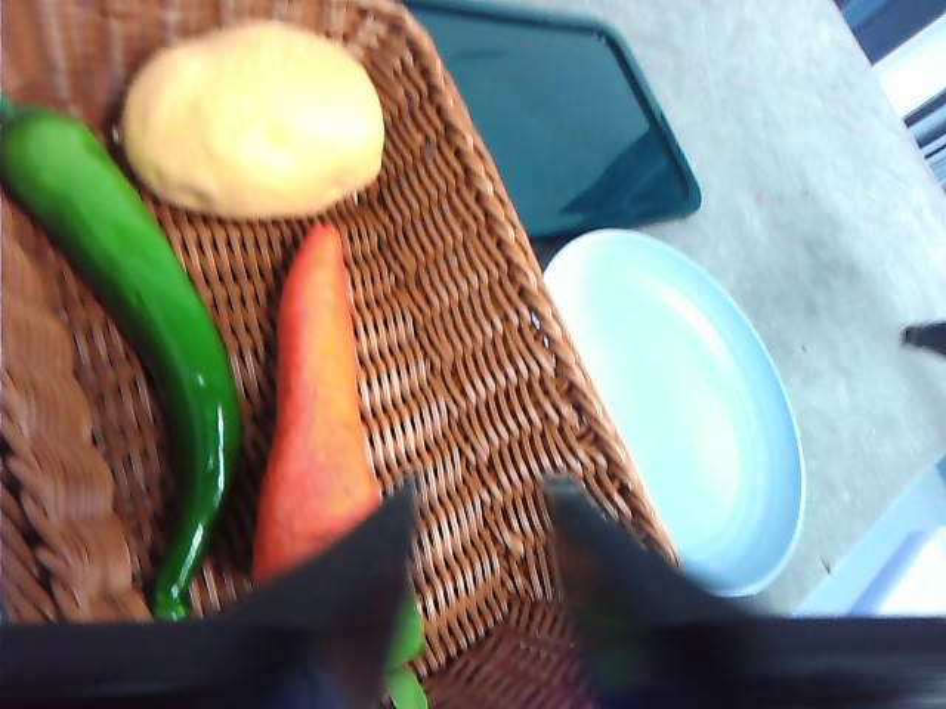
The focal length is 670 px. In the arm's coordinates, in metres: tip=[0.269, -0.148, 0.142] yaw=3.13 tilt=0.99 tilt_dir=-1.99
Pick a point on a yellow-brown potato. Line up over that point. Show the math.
Yellow-brown potato: pixel (252, 121)
Where the gripper would land: (284, 598)
Error right in the image ≈ -0.052 m
Error up in the image ≈ 0.134 m
Image right, in the arm's axes = (cos(yaw), sin(yaw)) = (cos(3.13), sin(3.13)) = (-1.000, 0.012)
Image up, in the arm's axes = (-sin(yaw), cos(yaw)) = (-0.012, -1.000)
Move = error right × image right + error up × image up = -0.052 × (-1.000, 0.012) + 0.134 × (-0.012, -1.000) = (0.050, -0.135) m
New position = tip + move = (0.269, -0.148) + (0.050, -0.135) = (0.319, -0.283) m
Distance to move = √(0.050² + (-0.135)²) = 0.144 m
Lined up already (within 0.02 m)? 0.144 ≥ 0.02, so no
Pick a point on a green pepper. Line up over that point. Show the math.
Green pepper: pixel (61, 173)
Where the gripper would land: (284, 598)
Error right in the image ≈ -0.098 m
Error up in the image ≈ 0.107 m
Image right, in the arm's axes = (cos(yaw), sin(yaw)) = (cos(3.13), sin(3.13)) = (-1.000, 0.012)
Image up, in the arm's axes = (-sin(yaw), cos(yaw)) = (-0.012, -1.000)
Move = error right × image right + error up × image up = -0.098 × (-1.000, 0.012) + 0.107 × (-0.012, -1.000) = (0.097, -0.108) m
New position = tip + move = (0.269, -0.148) + (0.097, -0.108) = (0.366, -0.256) m
Distance to move = √(0.097² + (-0.108)²) = 0.145 m
Lined up already (within 0.02 m)? 0.145 ≥ 0.02, so no
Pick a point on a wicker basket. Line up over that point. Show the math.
Wicker basket: pixel (481, 402)
Where the gripper would land: (284, 598)
Error right in the image ≈ 0.065 m
Error up in the image ≈ 0.081 m
Image right, in the arm's axes = (cos(yaw), sin(yaw)) = (cos(3.13), sin(3.13)) = (-1.000, 0.012)
Image up, in the arm's axes = (-sin(yaw), cos(yaw)) = (-0.012, -1.000)
Move = error right × image right + error up × image up = 0.065 × (-1.000, 0.012) + 0.081 × (-0.012, -1.000) = (-0.066, -0.080) m
New position = tip + move = (0.269, -0.148) + (-0.066, -0.080) = (0.203, -0.228) m
Distance to move = √((-0.066)² + (-0.080)²) = 0.104 m
Lined up already (within 0.02 m)? 0.104 ≥ 0.02, so no
